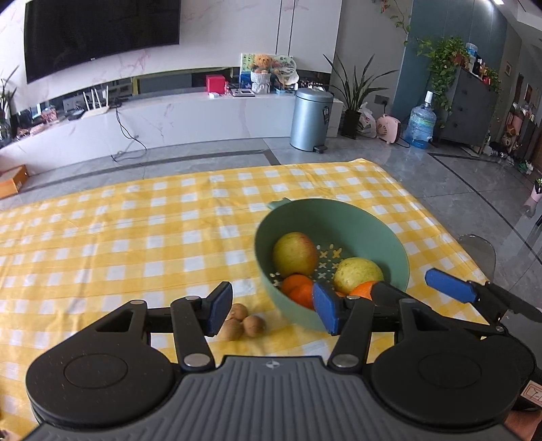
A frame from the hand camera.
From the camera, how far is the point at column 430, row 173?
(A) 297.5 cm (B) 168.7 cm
(B)

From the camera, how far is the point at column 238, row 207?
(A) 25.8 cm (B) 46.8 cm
(B)

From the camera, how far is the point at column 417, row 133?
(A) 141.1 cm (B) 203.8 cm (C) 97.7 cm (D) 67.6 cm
(B)

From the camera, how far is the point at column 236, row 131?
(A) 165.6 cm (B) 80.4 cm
(A)

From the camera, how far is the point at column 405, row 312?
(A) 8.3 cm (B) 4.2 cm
(A)

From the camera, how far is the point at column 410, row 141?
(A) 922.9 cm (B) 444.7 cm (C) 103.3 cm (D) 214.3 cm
(D)

